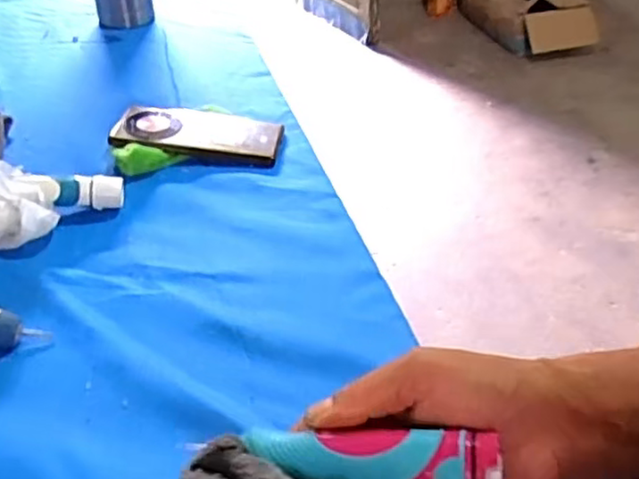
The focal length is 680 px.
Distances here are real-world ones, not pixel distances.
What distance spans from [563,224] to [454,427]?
1.329 m

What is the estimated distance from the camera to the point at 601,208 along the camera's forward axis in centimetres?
159.3

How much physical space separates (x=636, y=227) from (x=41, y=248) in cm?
136.6

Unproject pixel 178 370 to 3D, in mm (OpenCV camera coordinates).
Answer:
(-92, 86, 456)

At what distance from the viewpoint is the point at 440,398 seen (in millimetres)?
331

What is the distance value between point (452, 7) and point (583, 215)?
3.660ft

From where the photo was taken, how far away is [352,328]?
1.574ft

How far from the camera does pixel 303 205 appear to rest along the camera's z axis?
0.607m

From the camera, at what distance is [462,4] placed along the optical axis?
7.709 feet

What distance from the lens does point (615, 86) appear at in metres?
2.062

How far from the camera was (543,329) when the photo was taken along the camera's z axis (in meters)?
1.224

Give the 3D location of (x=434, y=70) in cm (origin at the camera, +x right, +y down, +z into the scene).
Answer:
(36.4, -53.4, 211.8)

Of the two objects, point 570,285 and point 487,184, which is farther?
point 487,184

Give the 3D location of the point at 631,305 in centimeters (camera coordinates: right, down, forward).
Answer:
(61.7, 13.0, 133.0)

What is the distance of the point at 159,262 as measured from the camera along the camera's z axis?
1.792 feet

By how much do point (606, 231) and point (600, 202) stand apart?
0.108 metres

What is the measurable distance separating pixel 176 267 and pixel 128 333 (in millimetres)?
75

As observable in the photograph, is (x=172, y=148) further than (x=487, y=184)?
No

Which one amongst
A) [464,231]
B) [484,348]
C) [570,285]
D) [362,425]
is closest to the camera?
[362,425]

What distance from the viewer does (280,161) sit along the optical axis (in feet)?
2.169

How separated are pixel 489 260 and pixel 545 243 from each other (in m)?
0.175

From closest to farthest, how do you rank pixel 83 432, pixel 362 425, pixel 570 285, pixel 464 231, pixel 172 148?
pixel 362 425, pixel 83 432, pixel 172 148, pixel 570 285, pixel 464 231

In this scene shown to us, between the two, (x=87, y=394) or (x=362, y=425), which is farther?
(x=87, y=394)
